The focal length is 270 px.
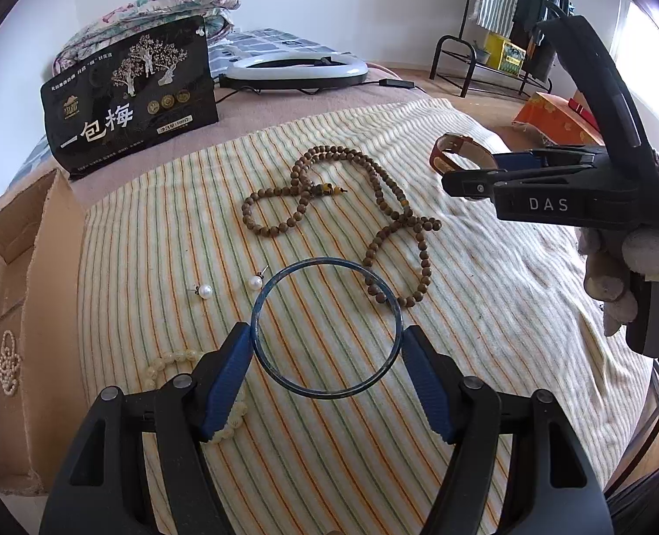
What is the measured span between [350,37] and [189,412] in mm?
1918

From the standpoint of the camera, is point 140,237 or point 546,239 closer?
point 140,237

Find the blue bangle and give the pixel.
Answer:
[326,325]

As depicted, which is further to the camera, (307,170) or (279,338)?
(307,170)

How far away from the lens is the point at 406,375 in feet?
0.456

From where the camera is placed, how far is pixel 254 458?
0.108 m

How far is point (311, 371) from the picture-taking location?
0.449 ft

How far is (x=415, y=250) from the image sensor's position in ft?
0.605

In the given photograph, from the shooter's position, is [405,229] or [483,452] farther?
[405,229]

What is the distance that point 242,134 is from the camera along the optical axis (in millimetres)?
264

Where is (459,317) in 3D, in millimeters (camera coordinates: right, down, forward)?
(85, 33, 159)

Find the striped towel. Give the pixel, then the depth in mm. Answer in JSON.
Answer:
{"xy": [477, 298], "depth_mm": 166}

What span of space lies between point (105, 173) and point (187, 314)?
0.811 ft

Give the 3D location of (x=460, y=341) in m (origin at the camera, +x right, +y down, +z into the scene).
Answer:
(0.083, 0.047, 0.151)

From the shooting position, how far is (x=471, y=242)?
0.637 ft

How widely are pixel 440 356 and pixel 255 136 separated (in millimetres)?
263

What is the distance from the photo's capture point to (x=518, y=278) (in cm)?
17.8

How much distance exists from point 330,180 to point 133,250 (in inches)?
6.75

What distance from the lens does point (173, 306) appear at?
148 millimetres
